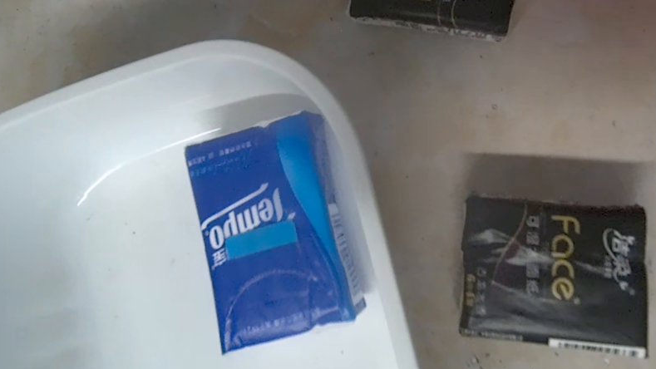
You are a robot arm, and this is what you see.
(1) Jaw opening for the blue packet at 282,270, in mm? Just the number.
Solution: 51
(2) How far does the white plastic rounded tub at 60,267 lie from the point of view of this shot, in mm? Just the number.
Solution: 242
